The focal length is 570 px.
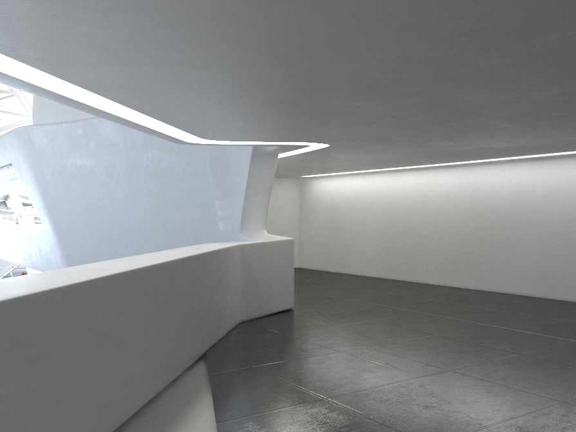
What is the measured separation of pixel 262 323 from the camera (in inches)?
475

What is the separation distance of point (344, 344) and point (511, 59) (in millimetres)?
5869

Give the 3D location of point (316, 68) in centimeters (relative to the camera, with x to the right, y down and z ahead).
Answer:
(30, -156, 606)

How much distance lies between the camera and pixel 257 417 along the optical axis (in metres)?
6.52

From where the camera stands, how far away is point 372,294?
16483 millimetres

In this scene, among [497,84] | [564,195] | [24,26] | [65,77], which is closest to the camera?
[24,26]

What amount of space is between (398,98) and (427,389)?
12.9 feet

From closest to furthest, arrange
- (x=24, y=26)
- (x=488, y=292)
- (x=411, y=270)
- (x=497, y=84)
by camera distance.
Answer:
(x=24, y=26), (x=497, y=84), (x=488, y=292), (x=411, y=270)

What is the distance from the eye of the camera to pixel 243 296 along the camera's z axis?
12.3 meters

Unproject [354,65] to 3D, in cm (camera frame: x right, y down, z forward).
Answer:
(69, -158, 600)

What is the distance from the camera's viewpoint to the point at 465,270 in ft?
58.9

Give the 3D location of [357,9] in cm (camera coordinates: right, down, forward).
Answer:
(53, -157, 435)

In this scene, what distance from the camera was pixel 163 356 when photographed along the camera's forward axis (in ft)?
24.9

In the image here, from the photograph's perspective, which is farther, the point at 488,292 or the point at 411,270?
the point at 411,270

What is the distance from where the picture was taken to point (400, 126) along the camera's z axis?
10397mm

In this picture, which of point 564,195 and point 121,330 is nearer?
point 121,330

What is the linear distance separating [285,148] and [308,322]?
13.6 ft

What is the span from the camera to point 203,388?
791cm

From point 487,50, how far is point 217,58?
2.65 m

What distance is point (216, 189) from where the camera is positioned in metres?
17.5

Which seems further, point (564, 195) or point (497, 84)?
point (564, 195)

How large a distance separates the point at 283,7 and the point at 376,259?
17391 millimetres

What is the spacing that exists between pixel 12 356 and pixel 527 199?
590 inches
